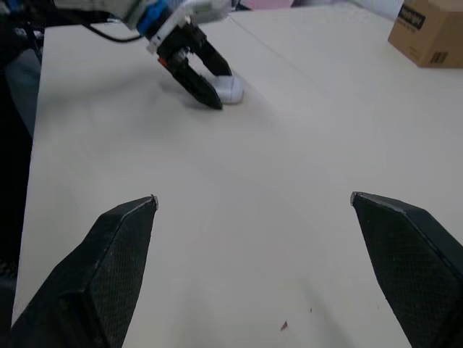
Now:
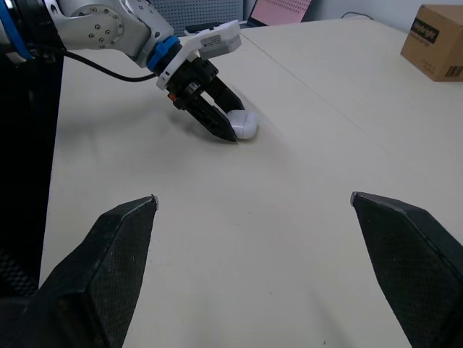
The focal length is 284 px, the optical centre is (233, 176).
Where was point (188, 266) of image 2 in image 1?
[173, 237]
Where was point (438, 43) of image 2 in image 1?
[423, 29]
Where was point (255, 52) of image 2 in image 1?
[243, 34]
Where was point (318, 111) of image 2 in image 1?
[306, 92]
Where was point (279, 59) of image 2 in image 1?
[268, 42]
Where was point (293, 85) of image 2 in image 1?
[281, 67]
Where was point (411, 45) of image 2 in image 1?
[398, 31]
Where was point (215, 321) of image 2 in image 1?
[200, 290]
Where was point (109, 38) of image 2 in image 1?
out of view
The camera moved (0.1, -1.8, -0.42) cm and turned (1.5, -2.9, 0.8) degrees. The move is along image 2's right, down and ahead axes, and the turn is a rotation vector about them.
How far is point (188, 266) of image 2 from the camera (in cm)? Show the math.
Same point in image 1: (173, 237)
Lens distortion: small
Corrected for the turn = (173, 237) rotated by (-1.5, 2.9, -0.8) degrees = (188, 245)
Shift in y = 245 − 266 = -21 px
Pixels from centre = 245 − 176 = 69 px
Depth = (focal length × move down − pixels from centre × move ahead) ÷ shift = (284 × (-1.8) − 69 × (-0.42)) ÷ (-21) = (-511.2 − (-28.98)) ÷ (-21) = -482.22 ÷ (-21) = 23.0 cm
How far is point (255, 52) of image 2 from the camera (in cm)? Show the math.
Same point in image 1: (243, 34)
Lens distortion: small
Corrected for the turn = (243, 34) rotated by (-1.5, 2.9, -0.8) degrees = (255, 43)
Shift in y = 43 − 52 = -9 px, too small to triangulate
Depth by eye ≈ 59.5 cm
